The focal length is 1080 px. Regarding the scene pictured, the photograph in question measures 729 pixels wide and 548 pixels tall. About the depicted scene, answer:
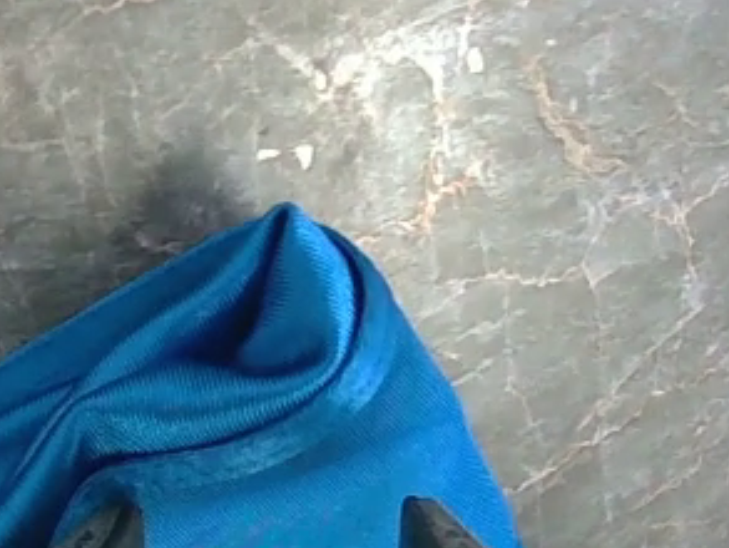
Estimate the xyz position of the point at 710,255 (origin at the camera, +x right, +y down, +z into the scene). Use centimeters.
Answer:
(6.7, -0.3, 21.8)

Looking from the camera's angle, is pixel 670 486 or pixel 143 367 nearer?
pixel 143 367

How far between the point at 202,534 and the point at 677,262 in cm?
10.9

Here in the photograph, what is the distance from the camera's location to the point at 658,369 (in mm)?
221

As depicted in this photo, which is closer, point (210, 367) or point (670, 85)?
point (210, 367)

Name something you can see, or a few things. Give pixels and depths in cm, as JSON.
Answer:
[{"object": "cloth", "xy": [205, 387], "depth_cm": 14.0}]

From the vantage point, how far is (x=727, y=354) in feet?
0.769

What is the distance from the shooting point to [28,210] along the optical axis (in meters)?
0.132

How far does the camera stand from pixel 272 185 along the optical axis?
0.499 feet

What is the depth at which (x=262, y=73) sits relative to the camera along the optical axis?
0.478 feet

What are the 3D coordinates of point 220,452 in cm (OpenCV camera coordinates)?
(-2.0, 2.5, 14.7)

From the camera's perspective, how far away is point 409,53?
0.520ft

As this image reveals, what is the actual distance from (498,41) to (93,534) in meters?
0.094

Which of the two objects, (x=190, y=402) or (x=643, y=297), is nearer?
(x=190, y=402)

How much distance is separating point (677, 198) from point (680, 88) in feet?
0.070

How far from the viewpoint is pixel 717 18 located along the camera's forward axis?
0.195 metres

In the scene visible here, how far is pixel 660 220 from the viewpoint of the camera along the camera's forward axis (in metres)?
0.205

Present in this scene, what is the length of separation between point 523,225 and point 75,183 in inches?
3.15
